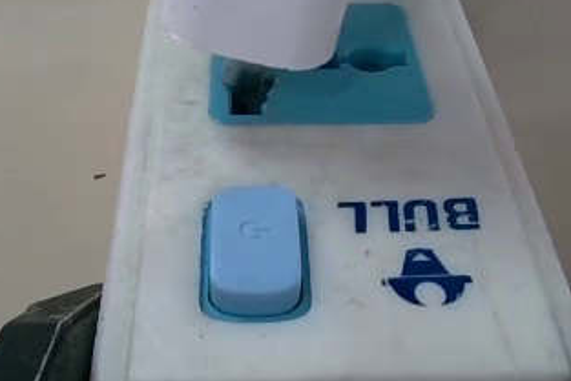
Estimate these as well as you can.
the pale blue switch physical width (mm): 11
